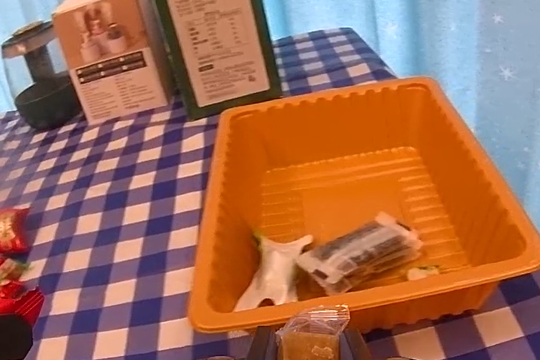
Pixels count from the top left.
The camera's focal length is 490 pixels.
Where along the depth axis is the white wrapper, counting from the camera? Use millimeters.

334 mm

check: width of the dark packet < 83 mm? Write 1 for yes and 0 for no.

1

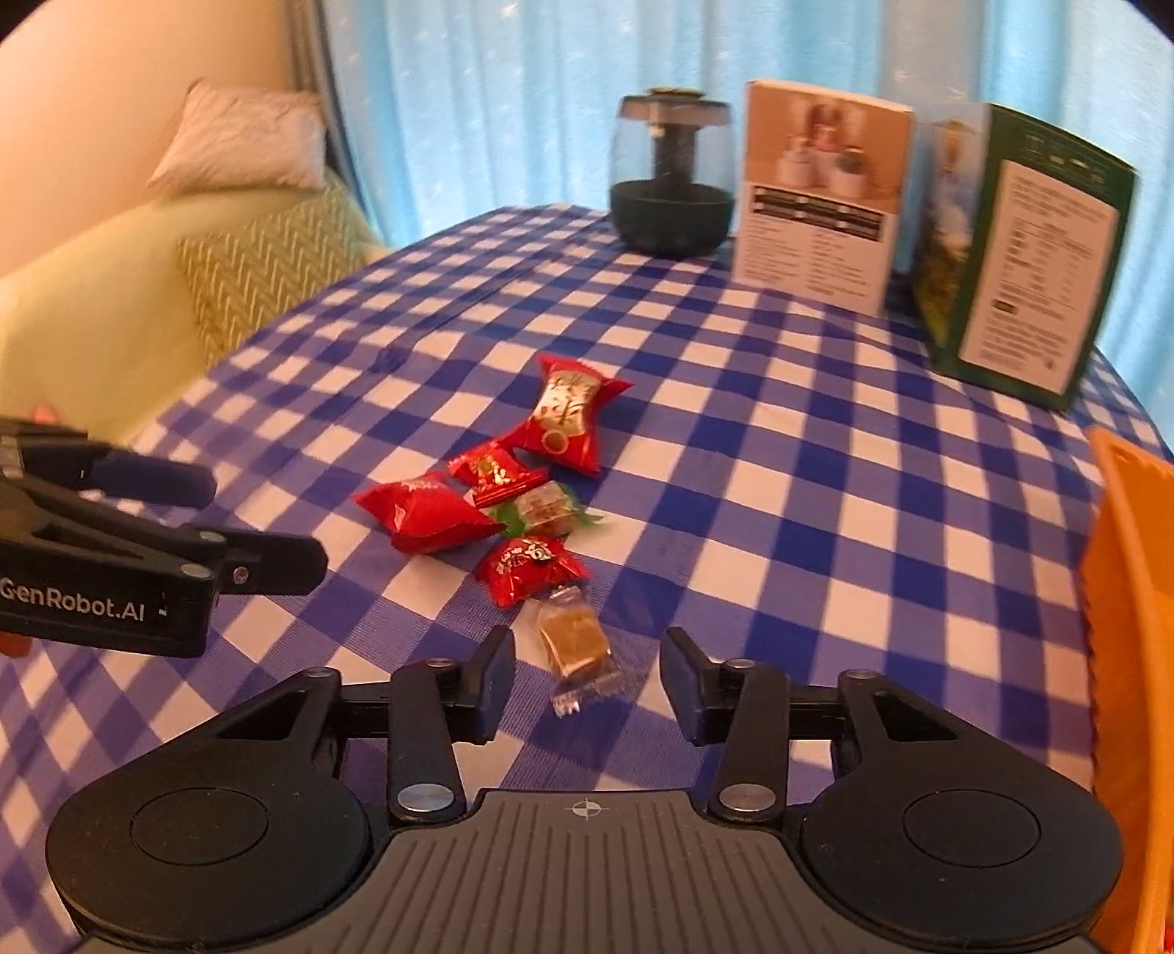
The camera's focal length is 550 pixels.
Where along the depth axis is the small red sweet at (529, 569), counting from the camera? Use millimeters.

204 mm

